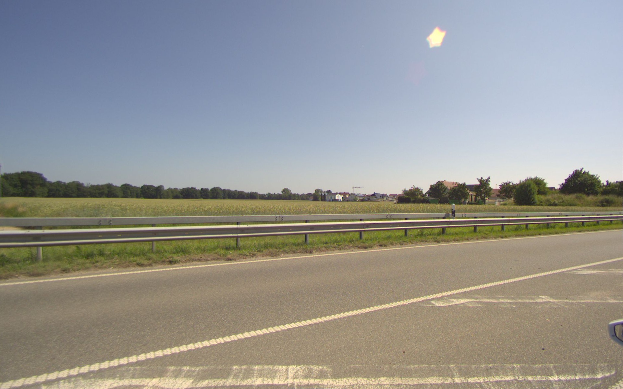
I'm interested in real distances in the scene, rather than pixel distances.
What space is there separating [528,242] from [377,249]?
5.75 meters

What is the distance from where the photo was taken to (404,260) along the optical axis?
7209 mm

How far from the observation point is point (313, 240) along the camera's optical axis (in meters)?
9.26

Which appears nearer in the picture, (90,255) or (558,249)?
(90,255)

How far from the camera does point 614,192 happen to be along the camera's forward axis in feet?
248

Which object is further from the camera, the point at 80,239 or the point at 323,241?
the point at 323,241

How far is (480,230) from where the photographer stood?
42.1 feet

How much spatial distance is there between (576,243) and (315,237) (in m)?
8.82

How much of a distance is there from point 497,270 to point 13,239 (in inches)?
365

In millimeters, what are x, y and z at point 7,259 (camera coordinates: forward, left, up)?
(6095, 5835, -1151)

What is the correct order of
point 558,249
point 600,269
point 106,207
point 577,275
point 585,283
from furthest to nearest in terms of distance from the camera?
point 106,207 → point 558,249 → point 600,269 → point 577,275 → point 585,283

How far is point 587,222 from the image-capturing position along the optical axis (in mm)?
18271

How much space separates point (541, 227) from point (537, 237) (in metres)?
3.66

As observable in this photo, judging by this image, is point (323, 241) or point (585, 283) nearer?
point (585, 283)

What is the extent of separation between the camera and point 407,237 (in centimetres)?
1053

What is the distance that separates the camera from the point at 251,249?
774 centimetres

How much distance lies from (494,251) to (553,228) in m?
8.56

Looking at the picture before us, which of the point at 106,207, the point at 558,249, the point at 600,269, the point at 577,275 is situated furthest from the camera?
the point at 106,207

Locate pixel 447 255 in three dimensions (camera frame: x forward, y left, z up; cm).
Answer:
(804, -338, -141)

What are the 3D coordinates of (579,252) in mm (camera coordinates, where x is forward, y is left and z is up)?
(8996, -7484, -1515)

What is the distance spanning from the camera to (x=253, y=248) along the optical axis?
25.9ft

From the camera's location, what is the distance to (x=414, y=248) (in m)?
8.97

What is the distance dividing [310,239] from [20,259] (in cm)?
644
